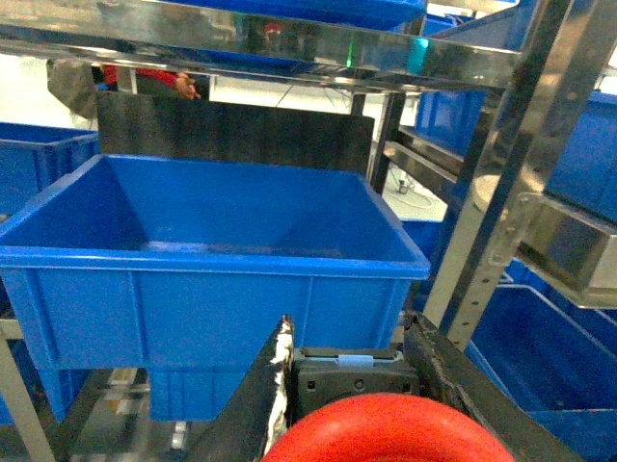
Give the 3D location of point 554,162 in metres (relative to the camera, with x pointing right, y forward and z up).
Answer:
(0.312, 0.519, 0.104)

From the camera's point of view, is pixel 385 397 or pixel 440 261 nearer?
pixel 385 397

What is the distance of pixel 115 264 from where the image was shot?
36.2 cm

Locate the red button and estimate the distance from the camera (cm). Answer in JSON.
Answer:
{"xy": [390, 434], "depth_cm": 6.1}

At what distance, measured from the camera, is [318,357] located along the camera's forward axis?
84 mm

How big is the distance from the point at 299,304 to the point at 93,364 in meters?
0.241

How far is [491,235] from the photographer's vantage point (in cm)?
57.5

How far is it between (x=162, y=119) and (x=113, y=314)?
377mm

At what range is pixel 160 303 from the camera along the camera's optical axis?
40.5 cm

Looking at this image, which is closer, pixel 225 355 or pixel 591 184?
pixel 225 355

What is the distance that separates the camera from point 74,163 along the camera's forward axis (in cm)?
92.0

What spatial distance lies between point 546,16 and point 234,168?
0.484 m

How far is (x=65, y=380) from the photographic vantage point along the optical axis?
786 millimetres

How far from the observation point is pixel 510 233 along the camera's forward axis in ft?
1.889

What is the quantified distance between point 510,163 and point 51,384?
2.953 ft

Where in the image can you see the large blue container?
(207, 261)

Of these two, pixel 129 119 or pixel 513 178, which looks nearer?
pixel 513 178

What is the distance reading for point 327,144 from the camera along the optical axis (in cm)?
70.5

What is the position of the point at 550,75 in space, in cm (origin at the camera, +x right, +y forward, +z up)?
(26.4, 44.5, 18.9)
